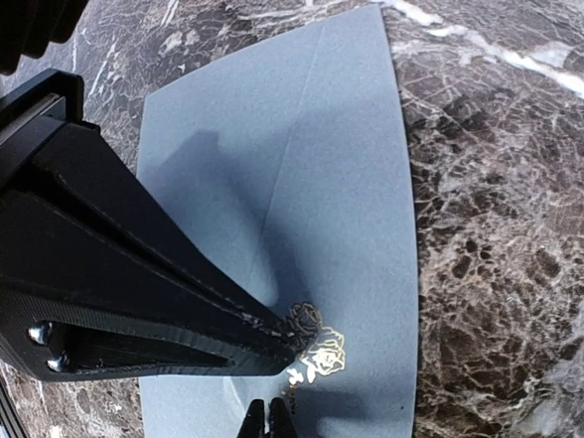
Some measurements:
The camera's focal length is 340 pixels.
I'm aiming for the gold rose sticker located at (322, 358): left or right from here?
right

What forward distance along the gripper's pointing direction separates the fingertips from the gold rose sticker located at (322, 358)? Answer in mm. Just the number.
5

